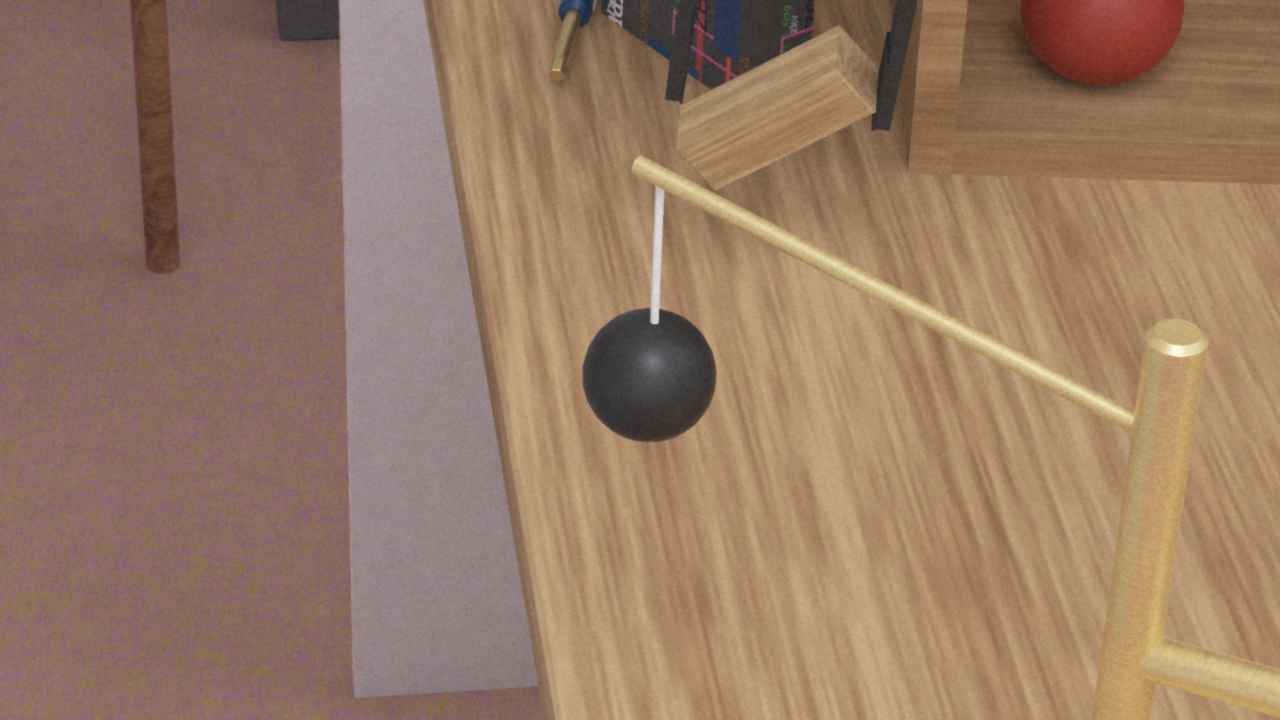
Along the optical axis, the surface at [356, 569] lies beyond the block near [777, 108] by 1.1 m.
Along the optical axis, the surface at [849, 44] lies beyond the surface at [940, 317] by 0.3 m.
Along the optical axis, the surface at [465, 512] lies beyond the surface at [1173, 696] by 1.2 m.
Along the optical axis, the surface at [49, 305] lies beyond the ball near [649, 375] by 1.8 m.
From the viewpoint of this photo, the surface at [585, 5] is 1.5 m away.
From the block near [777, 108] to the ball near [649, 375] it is 0.3 m.
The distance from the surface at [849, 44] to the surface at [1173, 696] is 0.3 m.
